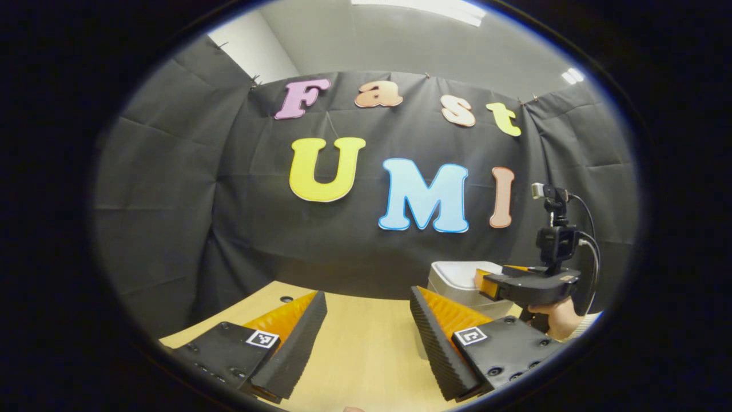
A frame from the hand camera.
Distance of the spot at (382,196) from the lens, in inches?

27.7 inches

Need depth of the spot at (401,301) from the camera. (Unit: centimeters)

67.9 centimeters

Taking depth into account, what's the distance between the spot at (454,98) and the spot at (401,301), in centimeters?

115.5 centimeters

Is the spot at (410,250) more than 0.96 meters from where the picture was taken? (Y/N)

N

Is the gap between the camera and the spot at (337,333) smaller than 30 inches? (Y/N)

Y

